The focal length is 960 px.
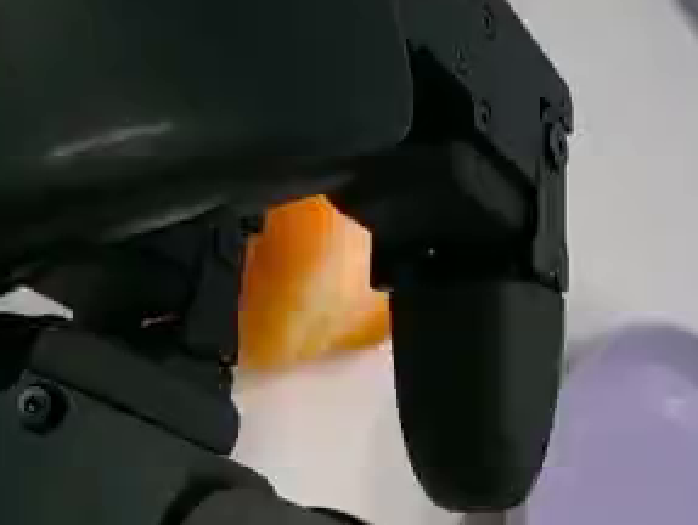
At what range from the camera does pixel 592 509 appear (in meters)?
0.296

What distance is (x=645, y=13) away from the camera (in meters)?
0.428

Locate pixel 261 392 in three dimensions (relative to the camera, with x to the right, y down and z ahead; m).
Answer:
(-0.022, 0.033, 0.241)

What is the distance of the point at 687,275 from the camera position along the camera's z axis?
15.02 inches

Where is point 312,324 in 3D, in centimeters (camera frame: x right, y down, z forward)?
(-0.8, 1.5, 22.8)

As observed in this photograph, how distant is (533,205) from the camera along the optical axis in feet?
0.426

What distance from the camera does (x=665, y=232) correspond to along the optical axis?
38.0cm

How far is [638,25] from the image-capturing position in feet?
1.382

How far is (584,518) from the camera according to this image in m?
0.293

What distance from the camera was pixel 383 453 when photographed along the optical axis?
0.258 m

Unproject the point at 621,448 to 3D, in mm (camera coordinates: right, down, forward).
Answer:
(92, 63, 313)

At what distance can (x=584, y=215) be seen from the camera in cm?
35.1
